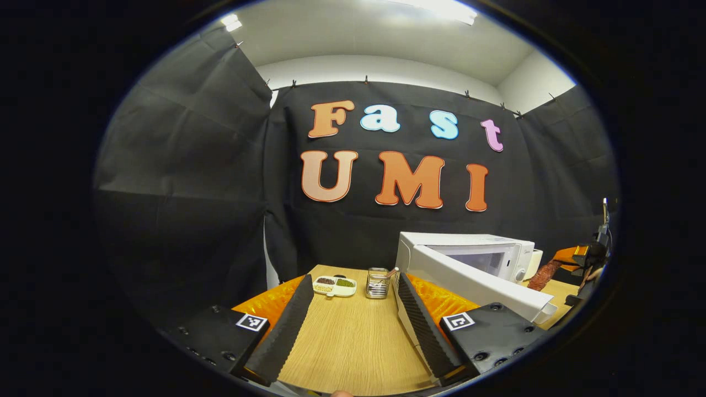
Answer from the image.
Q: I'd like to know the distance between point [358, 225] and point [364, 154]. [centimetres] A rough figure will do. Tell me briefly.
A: ~43 centimeters
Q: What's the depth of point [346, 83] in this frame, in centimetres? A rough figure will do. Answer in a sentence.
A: It's 101 centimeters away.
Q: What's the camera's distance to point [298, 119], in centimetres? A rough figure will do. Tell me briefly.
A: Maybe 101 centimeters.
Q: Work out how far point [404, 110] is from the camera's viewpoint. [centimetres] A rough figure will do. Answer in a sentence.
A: Point [404, 110] sits about 95 centimeters away.
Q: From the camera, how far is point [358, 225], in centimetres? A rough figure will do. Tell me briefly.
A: Close to 92 centimeters.
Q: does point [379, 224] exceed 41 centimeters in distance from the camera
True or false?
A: True.
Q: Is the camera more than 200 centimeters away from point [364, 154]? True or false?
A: False.
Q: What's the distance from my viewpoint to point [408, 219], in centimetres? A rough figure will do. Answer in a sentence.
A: Point [408, 219] sits about 89 centimeters away.
